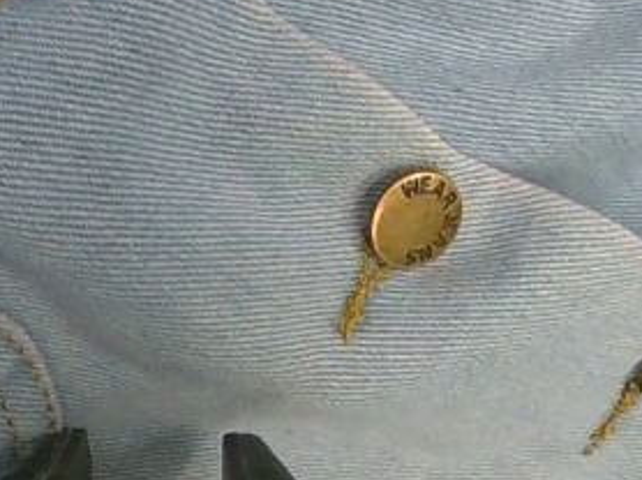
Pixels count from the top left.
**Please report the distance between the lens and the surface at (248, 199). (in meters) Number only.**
0.141

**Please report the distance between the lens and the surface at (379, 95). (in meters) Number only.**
0.150

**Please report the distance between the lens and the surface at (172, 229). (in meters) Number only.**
0.134

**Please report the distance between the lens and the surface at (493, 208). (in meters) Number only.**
0.168

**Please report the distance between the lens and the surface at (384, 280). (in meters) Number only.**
0.159

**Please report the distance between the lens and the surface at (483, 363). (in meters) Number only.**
0.173

